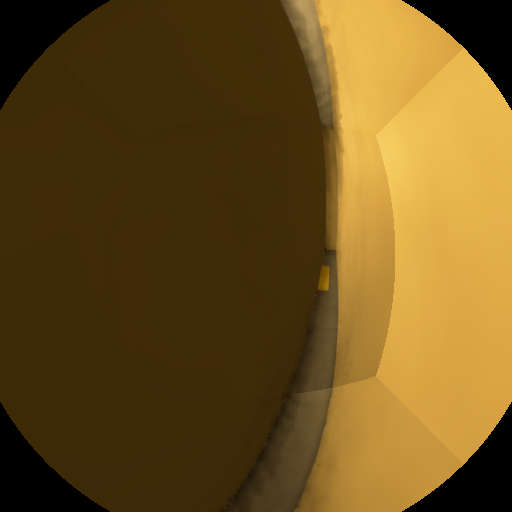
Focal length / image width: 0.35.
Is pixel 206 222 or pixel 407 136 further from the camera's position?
pixel 407 136

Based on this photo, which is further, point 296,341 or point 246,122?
point 296,341

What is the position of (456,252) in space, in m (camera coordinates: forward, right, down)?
(0.103, 0.218, -0.004)

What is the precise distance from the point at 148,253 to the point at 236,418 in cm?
27.1

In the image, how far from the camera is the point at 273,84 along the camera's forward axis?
21.6 cm

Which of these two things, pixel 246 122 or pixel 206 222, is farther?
pixel 246 122

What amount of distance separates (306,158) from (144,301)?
0.658 m

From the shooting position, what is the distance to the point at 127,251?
67 mm

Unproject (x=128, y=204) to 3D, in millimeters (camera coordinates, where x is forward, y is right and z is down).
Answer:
(65, -59, -24)

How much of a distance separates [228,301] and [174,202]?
10.0 centimetres

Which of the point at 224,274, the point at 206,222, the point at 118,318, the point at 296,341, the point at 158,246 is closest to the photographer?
the point at 118,318

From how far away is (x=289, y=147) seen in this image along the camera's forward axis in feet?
1.065

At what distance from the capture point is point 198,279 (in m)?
0.117

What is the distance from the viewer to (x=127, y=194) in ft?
0.207

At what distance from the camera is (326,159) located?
298.0 centimetres

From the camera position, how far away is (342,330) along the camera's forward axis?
96.1 centimetres

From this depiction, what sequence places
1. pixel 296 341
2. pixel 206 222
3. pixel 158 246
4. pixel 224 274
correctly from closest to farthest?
pixel 158 246, pixel 206 222, pixel 224 274, pixel 296 341

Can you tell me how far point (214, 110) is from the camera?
0.105 metres

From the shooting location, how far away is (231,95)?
0.394 feet

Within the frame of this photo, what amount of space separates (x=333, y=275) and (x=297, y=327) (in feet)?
5.901

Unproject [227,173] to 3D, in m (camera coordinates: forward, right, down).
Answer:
(0.136, -0.024, -0.069)

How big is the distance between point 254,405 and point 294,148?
1.872ft

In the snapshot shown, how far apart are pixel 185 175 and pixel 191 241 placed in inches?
1.66
